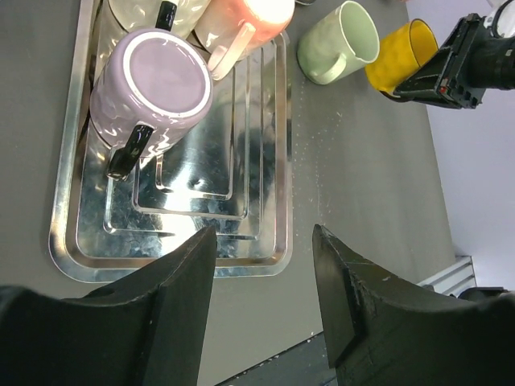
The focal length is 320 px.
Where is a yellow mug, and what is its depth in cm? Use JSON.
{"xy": [408, 47], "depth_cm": 44.2}
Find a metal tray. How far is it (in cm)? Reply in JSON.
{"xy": [224, 178], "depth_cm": 36.2}
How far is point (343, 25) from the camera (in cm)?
45.4
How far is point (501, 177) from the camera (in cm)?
65.5
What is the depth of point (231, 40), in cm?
33.1
